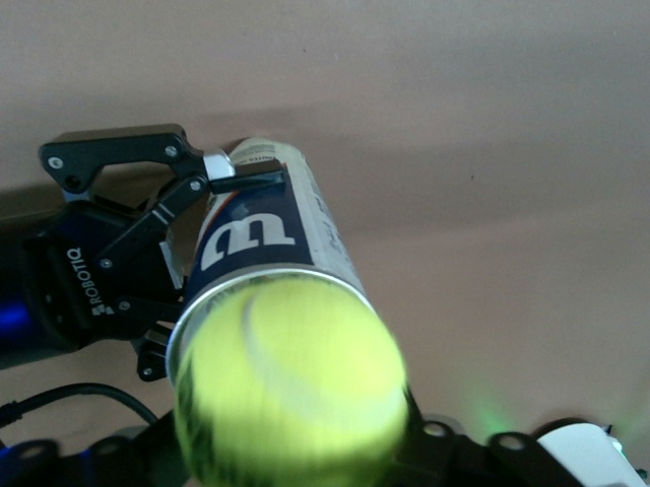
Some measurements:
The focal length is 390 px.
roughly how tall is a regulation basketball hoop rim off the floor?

A regulation basketball rim is 10 feet (about 3.05 m) above the floor.

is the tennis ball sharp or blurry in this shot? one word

Blurry

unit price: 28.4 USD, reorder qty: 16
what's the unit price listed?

28.4 USD

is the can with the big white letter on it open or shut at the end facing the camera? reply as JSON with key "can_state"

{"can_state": "open"}

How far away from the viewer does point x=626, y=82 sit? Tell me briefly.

The camera is separated from point x=626, y=82 by 0.338 m.

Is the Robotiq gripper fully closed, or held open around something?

It's held partly open around a can.

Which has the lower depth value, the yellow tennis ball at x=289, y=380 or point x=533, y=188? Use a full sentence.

Checking the yellow tennis ball at x=289, y=380 against point x=533, y=188, the one with less depth is the yellow tennis ball at x=289, y=380.

